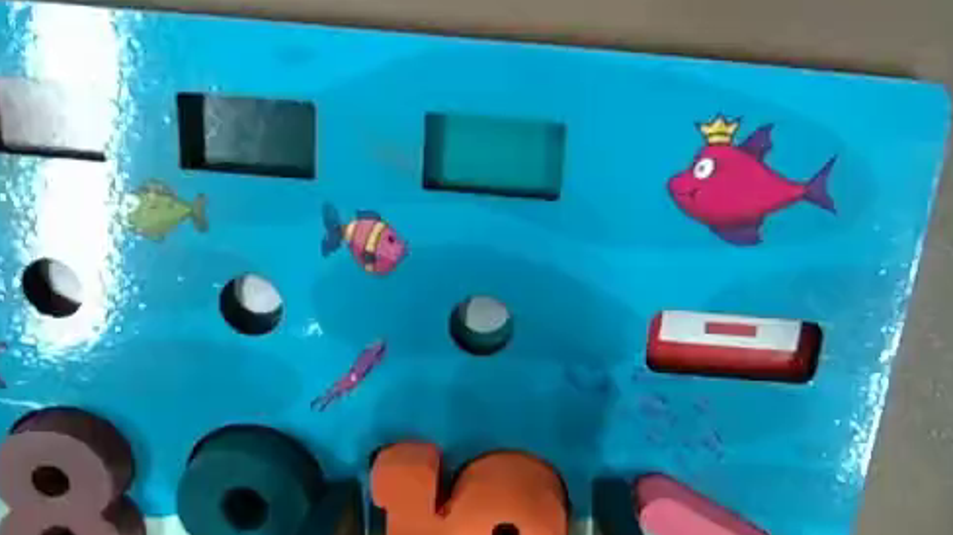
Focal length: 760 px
1. What is the current distance between the fingertips and the pink block located at <680, 514> (centimeters)? Number only.
4.2
2. Side offset from my fingertips to the printed pink fish located at <372, 239> (centimeters)? Number only. Positive means right.
-2.2
3. Q: Based on the wrist camera image, which vertical direction must the end effector shift to point directly at the printed pink fish located at <372, 239>?
up
4. Along the viewing direction, how far away is the printed pink fish located at <372, 239> (centimeters)? Number only.
15.3
